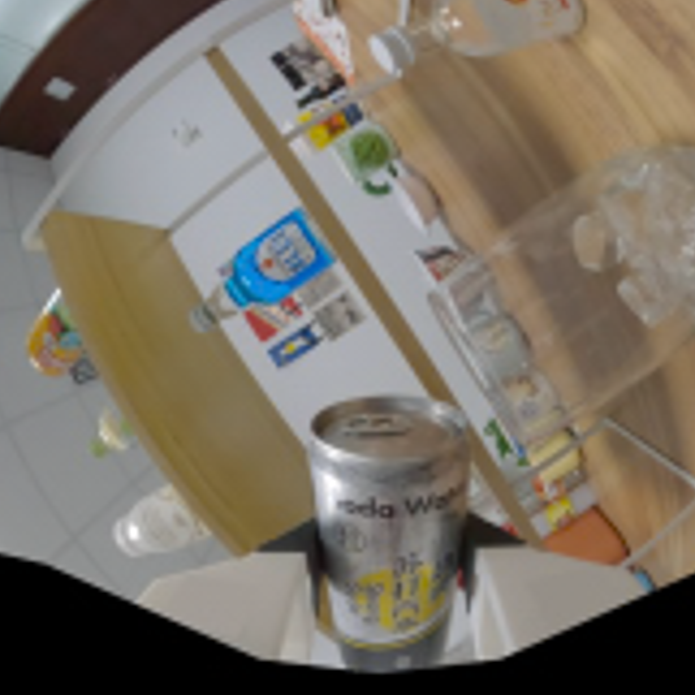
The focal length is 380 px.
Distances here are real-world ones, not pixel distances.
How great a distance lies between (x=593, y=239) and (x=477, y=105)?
0.238 meters

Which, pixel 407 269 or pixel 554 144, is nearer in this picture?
pixel 554 144

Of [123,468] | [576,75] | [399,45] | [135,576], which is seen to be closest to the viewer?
[399,45]

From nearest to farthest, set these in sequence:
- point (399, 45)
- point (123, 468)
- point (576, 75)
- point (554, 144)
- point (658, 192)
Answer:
point (658, 192), point (399, 45), point (576, 75), point (554, 144), point (123, 468)

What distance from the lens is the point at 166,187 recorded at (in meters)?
2.020

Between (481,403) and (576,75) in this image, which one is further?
(481,403)

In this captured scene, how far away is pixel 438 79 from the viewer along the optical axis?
10.69 inches

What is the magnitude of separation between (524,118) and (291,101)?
7.021ft

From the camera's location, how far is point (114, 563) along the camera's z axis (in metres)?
1.253

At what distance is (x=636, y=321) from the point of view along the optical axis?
82mm

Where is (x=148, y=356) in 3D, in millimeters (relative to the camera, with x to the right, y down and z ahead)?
(-149, 7, 255)

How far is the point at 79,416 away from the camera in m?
1.645

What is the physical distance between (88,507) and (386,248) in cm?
204.8

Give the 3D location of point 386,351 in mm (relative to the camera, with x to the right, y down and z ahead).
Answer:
(211, 25, 2058)

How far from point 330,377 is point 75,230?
6.256ft

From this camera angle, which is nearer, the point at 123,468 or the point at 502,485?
the point at 502,485

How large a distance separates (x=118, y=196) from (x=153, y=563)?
2.243 metres

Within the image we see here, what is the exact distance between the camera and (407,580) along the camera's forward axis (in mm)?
93

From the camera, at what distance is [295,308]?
6.769 feet

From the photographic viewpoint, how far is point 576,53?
0.371 feet

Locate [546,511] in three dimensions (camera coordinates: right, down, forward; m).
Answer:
(0.397, 0.343, 0.642)

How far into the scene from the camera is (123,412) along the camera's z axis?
21.0 centimetres

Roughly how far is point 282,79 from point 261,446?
7.507ft
